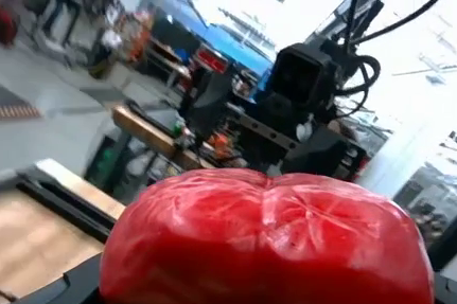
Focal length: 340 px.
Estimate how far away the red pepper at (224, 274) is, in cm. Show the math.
Physical size ≈ 6.5 cm
Opposite edges: (102, 274), (431, 274)
Size in pixels = 431 - 102 = 329 px
Distance = focal length · physical size / size in pixels = 340 · 6.5 / 329 = 6.7 cm
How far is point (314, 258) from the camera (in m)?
0.062
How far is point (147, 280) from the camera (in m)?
0.065
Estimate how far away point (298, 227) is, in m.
0.067
